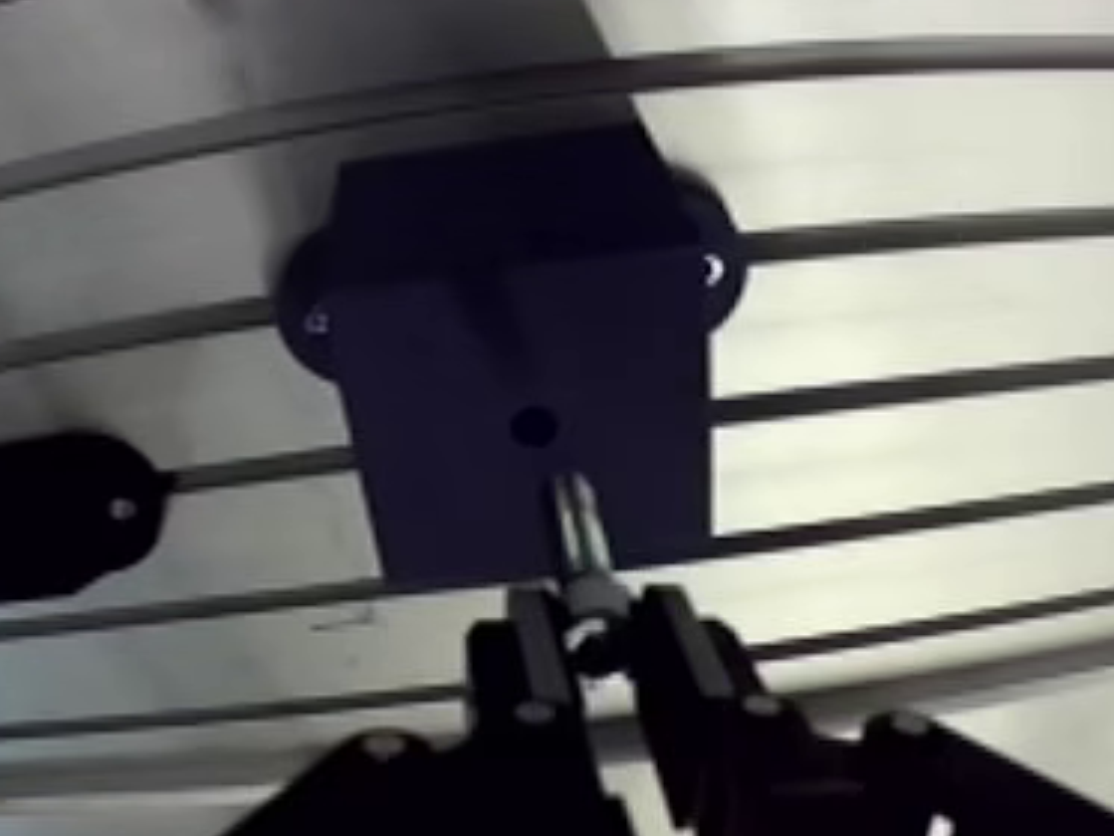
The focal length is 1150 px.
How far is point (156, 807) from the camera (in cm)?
41.2
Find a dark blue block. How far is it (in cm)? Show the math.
Pixel: (524, 350)
Edges: (331, 383), (713, 334)
Size in the image = √((713 − 331)² + (383 − 334)²) = 385 px
True size ≈ 7.6 cm
Depth = focal length × true size ÷ size in the image = 1150 × 7.6 ÷ 385 = 22.7 cm
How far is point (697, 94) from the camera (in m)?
0.25
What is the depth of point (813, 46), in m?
0.25
